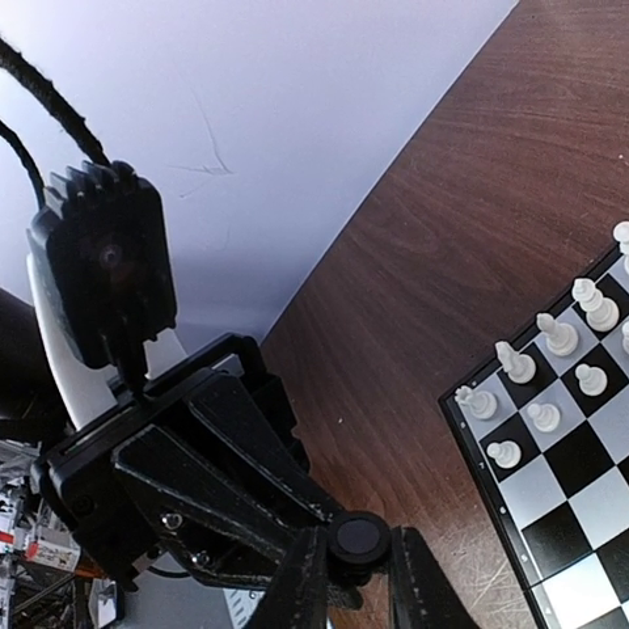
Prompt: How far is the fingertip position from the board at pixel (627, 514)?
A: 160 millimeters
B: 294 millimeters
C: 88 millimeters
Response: A

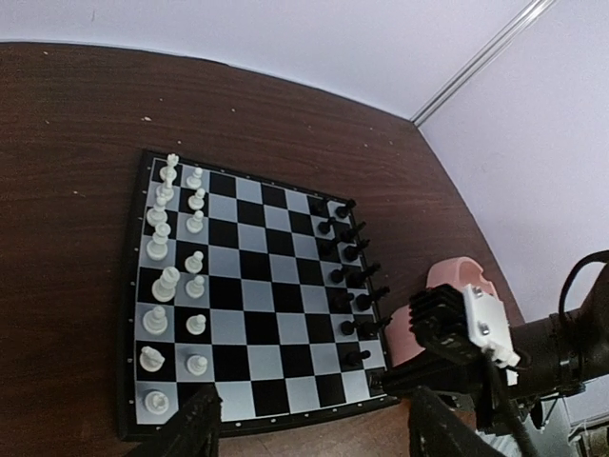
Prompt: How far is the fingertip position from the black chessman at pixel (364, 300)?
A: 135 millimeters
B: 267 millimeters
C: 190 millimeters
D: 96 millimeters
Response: B

